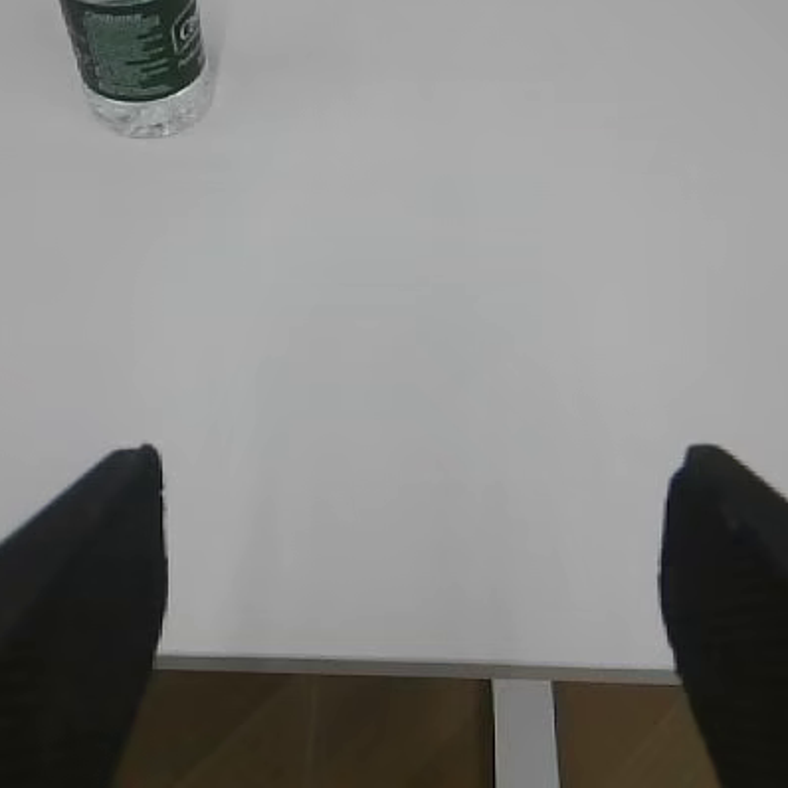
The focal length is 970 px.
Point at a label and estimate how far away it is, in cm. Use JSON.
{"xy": [141, 54], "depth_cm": 43.4}
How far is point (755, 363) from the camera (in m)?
0.41
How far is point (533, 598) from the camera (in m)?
0.34
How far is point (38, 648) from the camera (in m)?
0.08
